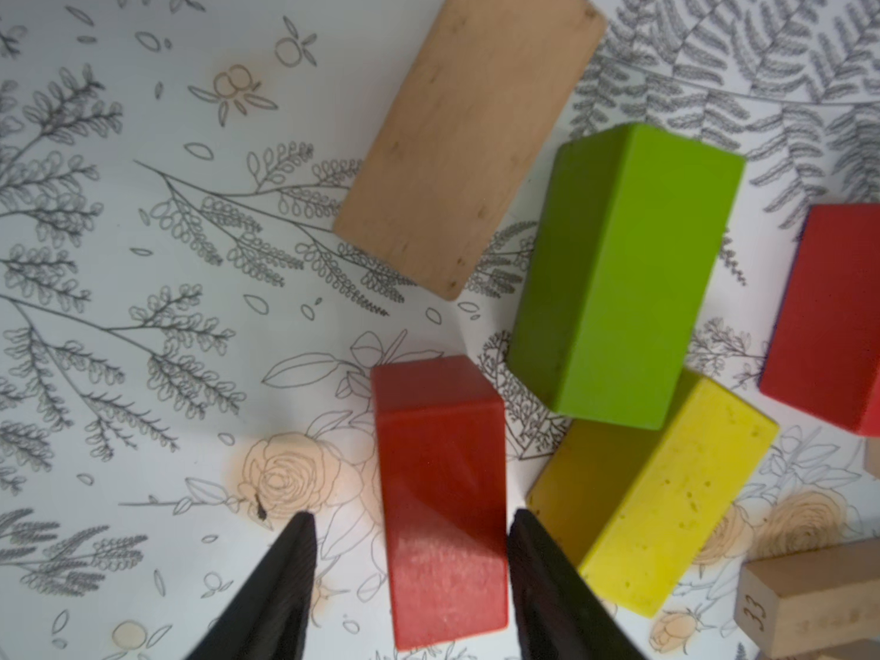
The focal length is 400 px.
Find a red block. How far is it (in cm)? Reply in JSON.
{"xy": [441, 415], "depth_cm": 8.5}
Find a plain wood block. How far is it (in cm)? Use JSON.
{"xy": [515, 33], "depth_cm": 7.4}
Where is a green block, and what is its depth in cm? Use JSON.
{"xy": [641, 187], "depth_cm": 8.4}
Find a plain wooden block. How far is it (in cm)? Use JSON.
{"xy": [830, 597], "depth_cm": 13.7}
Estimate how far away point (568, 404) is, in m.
0.091
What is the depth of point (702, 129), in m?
0.114
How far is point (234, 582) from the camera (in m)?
0.119
